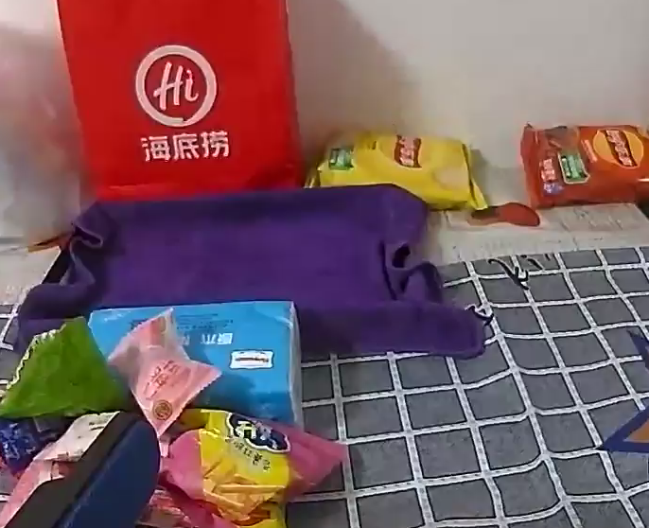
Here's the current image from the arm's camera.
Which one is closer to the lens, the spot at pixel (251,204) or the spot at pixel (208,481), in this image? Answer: The spot at pixel (208,481), I think.
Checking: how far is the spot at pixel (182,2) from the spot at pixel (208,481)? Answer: It comes to 41.5 centimeters.
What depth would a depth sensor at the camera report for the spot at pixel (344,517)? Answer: The depth is 32.2 centimeters.
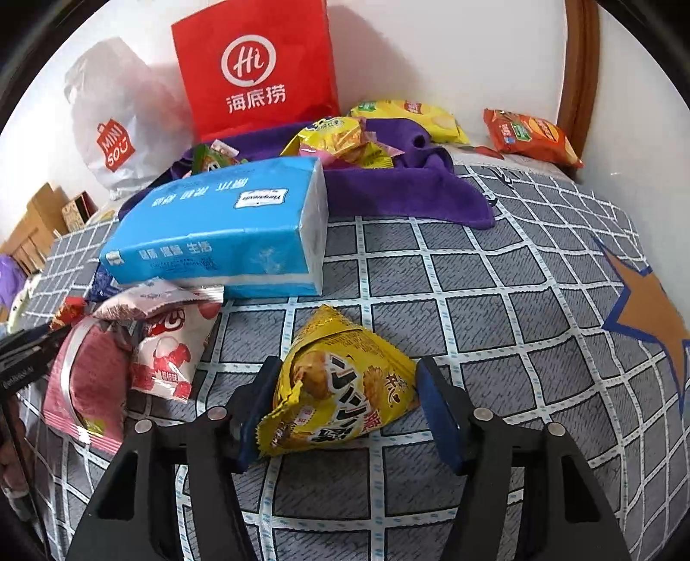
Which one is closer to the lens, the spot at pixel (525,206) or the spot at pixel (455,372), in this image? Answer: The spot at pixel (455,372), I think.
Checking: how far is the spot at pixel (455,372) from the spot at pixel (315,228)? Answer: It comes to 10.7 centimeters.
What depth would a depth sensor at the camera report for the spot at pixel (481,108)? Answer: The depth is 37.0 centimeters.
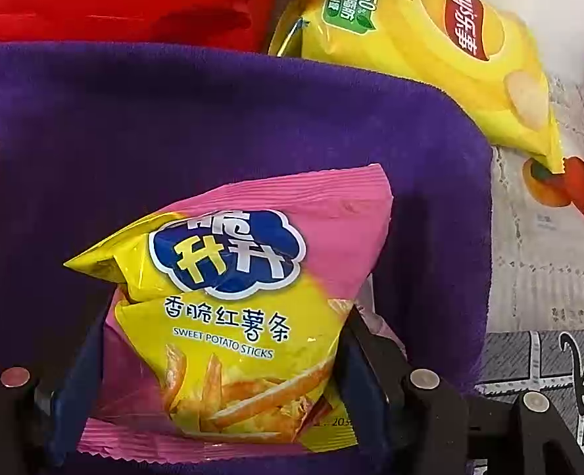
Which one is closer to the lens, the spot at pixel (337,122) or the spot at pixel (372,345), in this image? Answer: The spot at pixel (372,345), I think.
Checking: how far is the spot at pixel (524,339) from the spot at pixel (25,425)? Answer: It comes to 19.5 centimeters.
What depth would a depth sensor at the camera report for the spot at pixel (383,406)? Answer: The depth is 7.6 centimeters.
